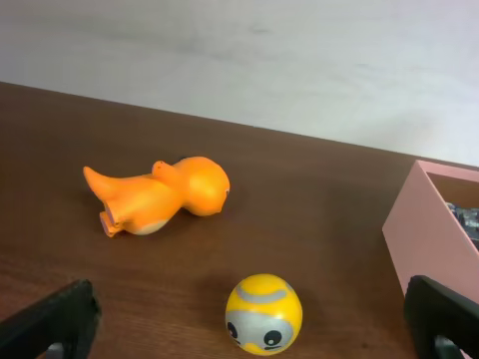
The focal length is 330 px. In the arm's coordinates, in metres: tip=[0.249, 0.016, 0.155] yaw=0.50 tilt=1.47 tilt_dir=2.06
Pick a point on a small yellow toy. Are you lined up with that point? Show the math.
Small yellow toy: pixel (263, 313)
Spot straight below the gripper: below the image
Error right in the image ≈ 0.026 m
Error up in the image ≈ 0.076 m
Image right, in the arm's axes = (cos(yaw), sin(yaw)) = (cos(0.50), sin(0.50)) = (0.878, 0.479)
Image up, in the arm's axes = (-sin(yaw), cos(yaw)) = (-0.479, 0.878)
Move = error right × image right + error up × image up = 0.026 × (0.878, 0.479) + 0.076 × (-0.479, 0.878) = (-0.014, 0.079) m
Goal = tip + move = (0.249, 0.016) + (-0.014, 0.079) = (0.235, 0.095) m
Length of the move = √((-0.014)² + 0.079²) = 0.080 m
Lined up (within 0.02 m)? 0.080 ≥ 0.02, so no
